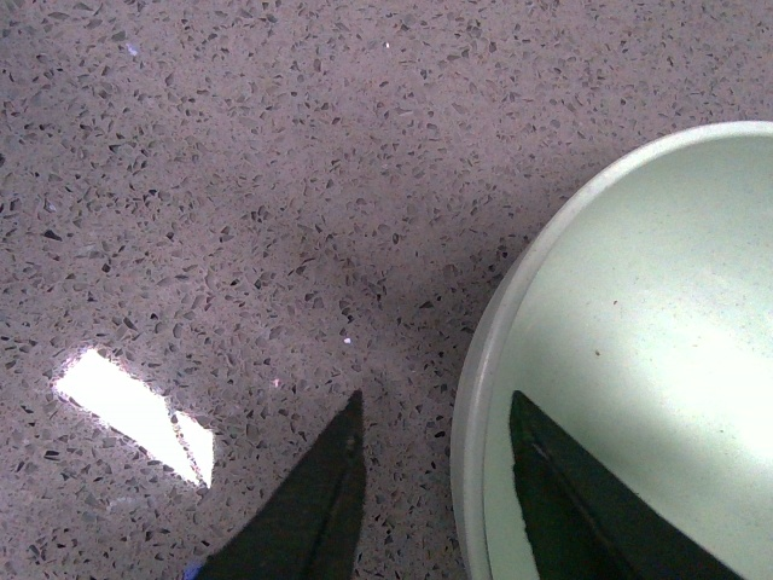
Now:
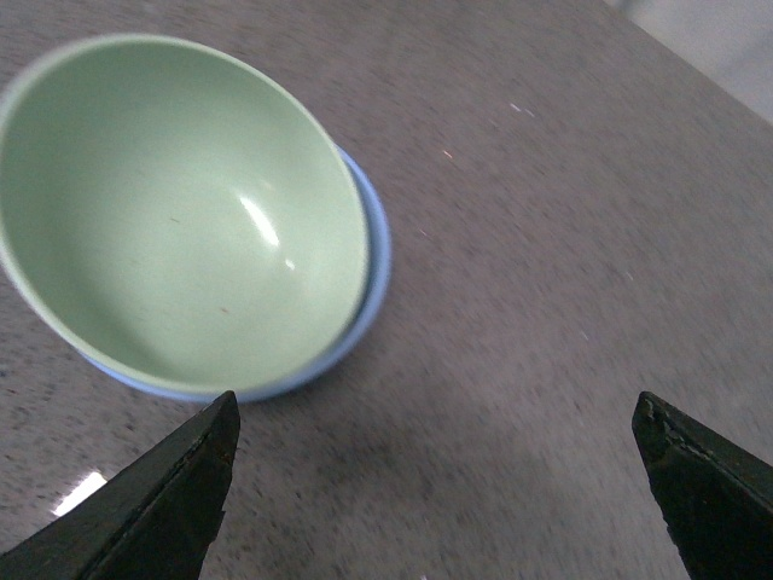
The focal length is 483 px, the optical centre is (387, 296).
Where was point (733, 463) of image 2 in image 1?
on the gripper
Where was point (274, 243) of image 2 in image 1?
out of view
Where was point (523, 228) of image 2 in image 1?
out of view
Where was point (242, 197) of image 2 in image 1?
out of view
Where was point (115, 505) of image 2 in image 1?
on the gripper
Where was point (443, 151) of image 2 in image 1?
out of view
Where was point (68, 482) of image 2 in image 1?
out of view
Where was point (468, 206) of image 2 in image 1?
out of view
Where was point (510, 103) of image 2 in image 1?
out of view
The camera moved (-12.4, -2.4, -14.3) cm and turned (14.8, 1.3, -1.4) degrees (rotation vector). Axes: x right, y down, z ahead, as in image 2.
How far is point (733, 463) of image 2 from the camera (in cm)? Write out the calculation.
Match in image 1: it moves with the camera, so can't triangulate
Depth by eye ≈ 7.7 cm
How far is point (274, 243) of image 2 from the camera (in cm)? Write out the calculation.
Match in image 1: out of view, so can't triangulate
Depth by eye ≈ 24.8 cm
